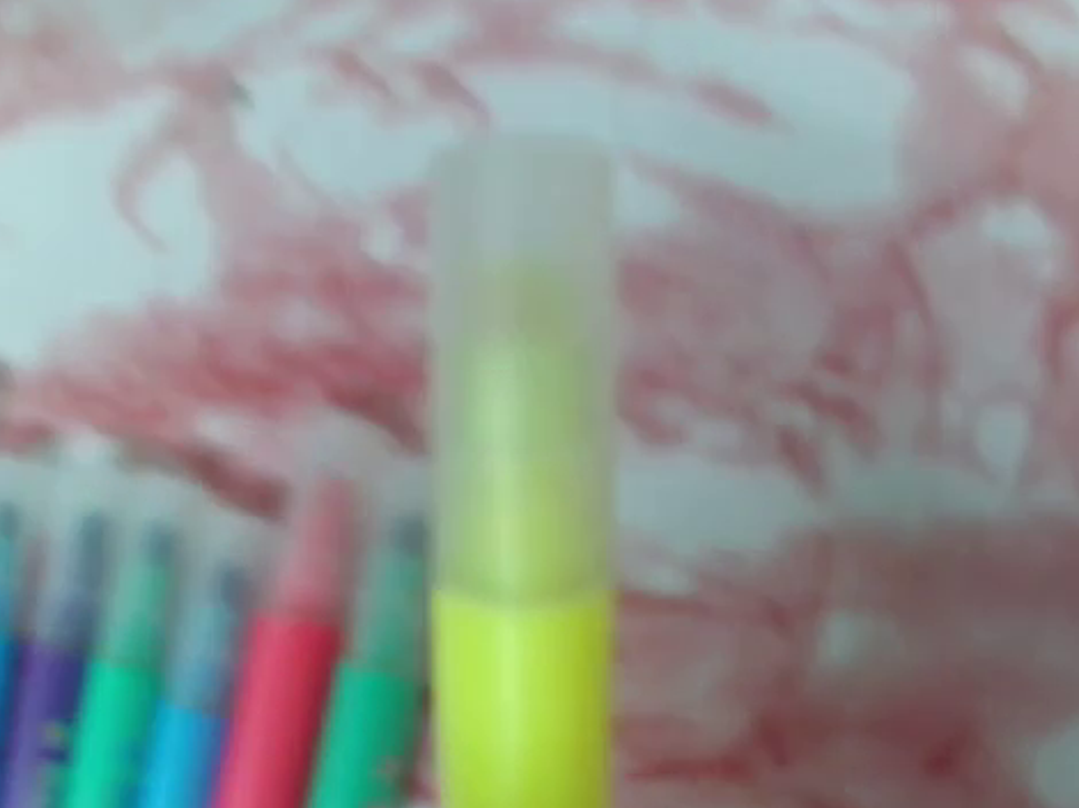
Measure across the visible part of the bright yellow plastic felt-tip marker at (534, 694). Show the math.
Actual size ≈ 1.4 cm
Edges: (432, 694), (609, 694)
Apparent size = 609 − 432 = 177 px
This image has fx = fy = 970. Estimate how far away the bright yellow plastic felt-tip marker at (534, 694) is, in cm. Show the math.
Depth = focal length × actual size ÷ apparent size = 970 × 1.4 ÷ 177 = 7.7 cm
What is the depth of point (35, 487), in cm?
17.9
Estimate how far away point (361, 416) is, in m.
0.172
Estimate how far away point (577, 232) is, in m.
0.070
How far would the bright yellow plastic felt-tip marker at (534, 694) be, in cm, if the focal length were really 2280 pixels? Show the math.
Depth = focal length × actual size ÷ apparent size = 2280 × 1.4 ÷ 177 = 18.0 cm
